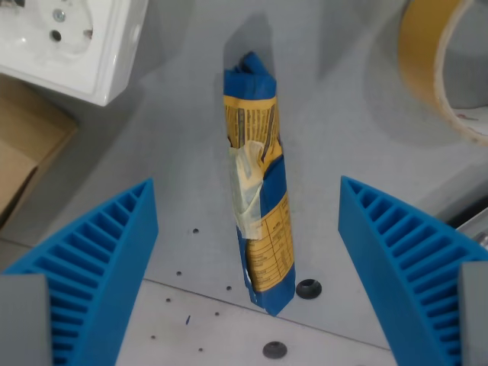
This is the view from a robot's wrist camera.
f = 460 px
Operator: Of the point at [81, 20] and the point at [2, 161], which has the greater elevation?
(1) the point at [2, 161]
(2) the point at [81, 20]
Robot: (1) the point at [2, 161]
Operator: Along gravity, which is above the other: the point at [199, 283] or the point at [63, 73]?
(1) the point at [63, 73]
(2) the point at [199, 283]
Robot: (1) the point at [63, 73]
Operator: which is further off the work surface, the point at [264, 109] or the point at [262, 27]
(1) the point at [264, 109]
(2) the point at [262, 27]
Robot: (1) the point at [264, 109]
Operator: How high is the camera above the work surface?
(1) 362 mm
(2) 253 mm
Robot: (2) 253 mm
